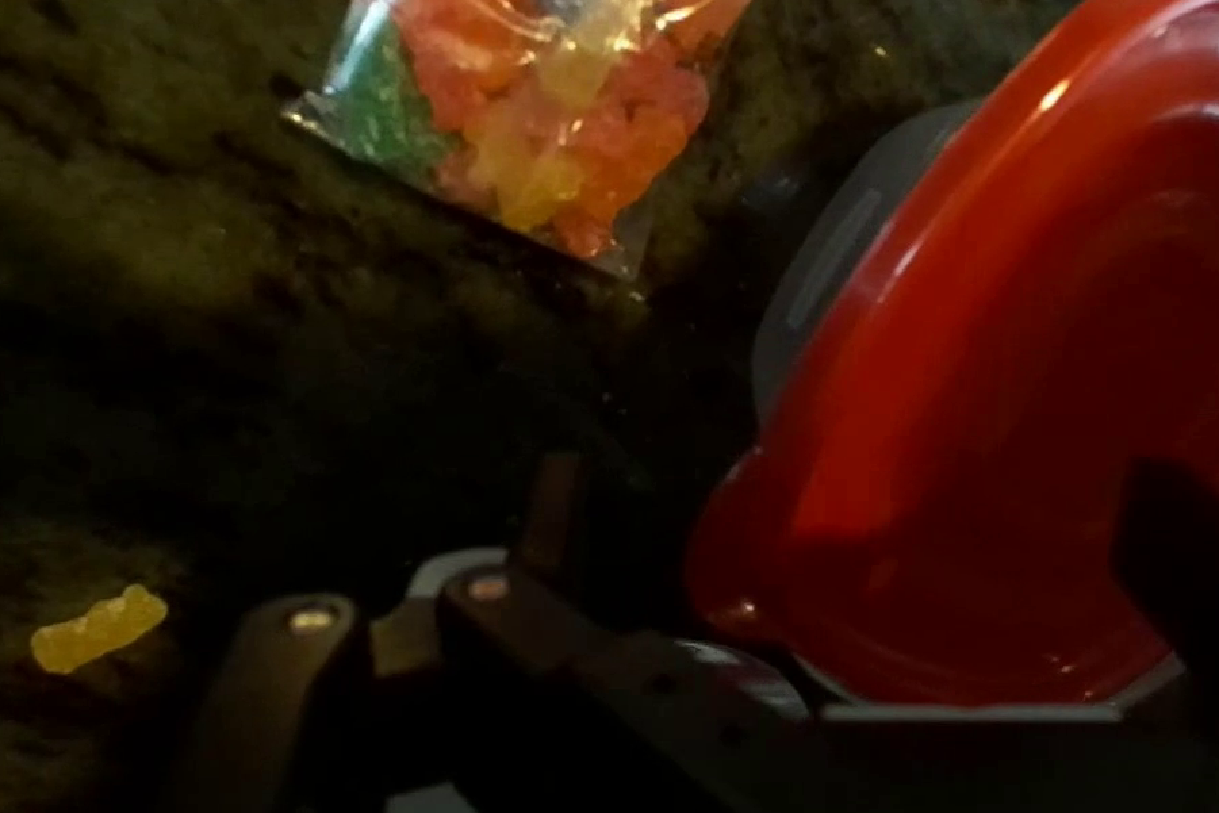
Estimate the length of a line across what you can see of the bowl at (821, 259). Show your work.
Real span ~ 8.6 cm
Edge pixels: (751, 378), (934, 108)
Span in the image = sqrt((934 - 751)**2 + (378 - 108)**2) = 326 px
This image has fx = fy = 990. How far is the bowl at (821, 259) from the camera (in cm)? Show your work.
Distance = focal length * real span / span in the image = 990 * 8.6 / 326 = 26.1 cm
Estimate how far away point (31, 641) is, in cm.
23.7
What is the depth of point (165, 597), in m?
0.24
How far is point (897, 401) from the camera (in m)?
0.17
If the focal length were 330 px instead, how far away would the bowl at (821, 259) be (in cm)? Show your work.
Distance = focal length * real span / span in the image = 330 * 8.6 / 326 = 8.7 cm
